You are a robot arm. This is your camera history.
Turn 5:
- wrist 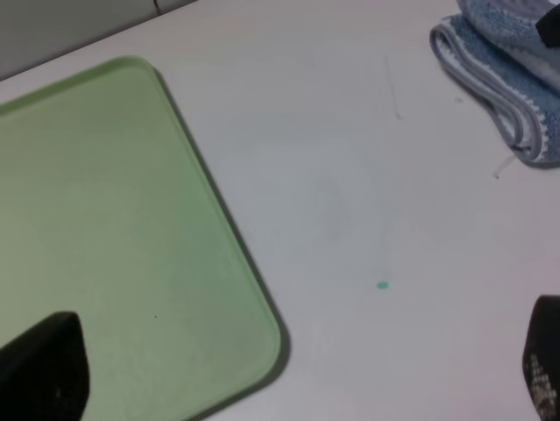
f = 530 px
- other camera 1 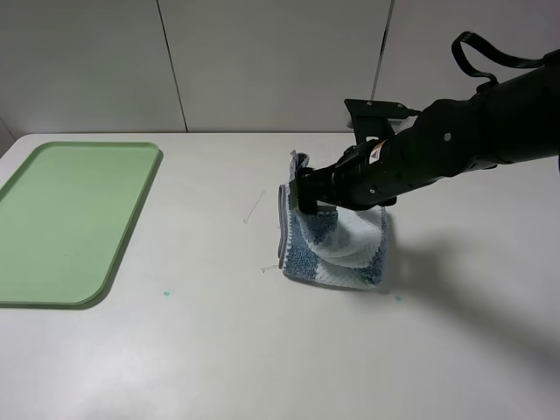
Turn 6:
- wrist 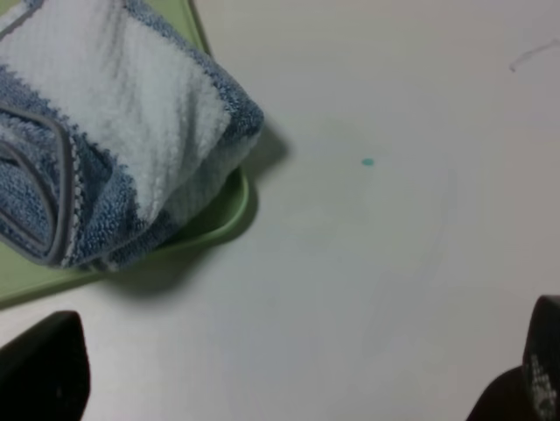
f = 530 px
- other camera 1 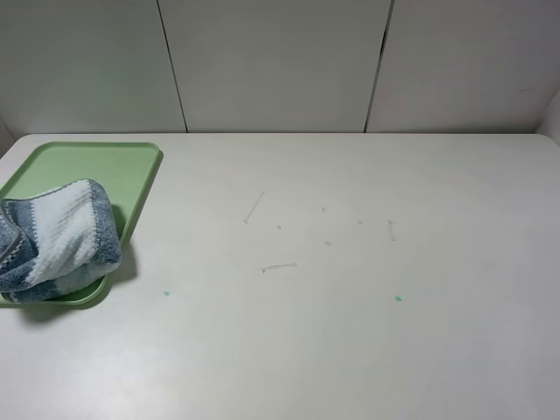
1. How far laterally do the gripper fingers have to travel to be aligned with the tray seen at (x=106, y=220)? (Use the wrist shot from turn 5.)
left 16.1 centimetres
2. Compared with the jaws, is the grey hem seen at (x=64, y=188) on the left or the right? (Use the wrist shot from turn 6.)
left
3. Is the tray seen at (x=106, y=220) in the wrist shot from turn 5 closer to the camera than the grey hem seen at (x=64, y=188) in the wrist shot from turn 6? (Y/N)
N
